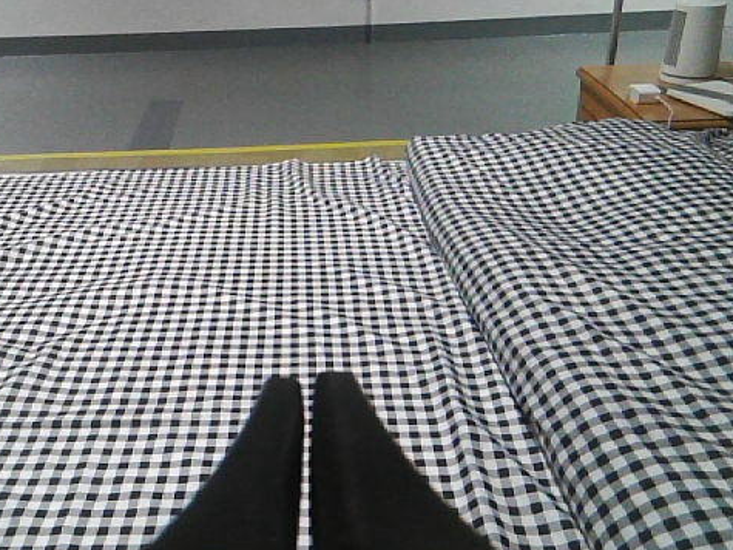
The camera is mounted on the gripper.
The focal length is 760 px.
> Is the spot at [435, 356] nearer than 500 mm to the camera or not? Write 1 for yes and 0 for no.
0
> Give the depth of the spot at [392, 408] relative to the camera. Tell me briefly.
847 mm.
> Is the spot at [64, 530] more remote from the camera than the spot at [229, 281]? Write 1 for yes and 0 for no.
0
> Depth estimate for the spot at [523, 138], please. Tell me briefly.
I'd say 1380 mm.
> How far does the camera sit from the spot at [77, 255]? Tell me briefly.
Roughly 1145 mm.
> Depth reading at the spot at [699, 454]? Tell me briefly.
Close to 681 mm.
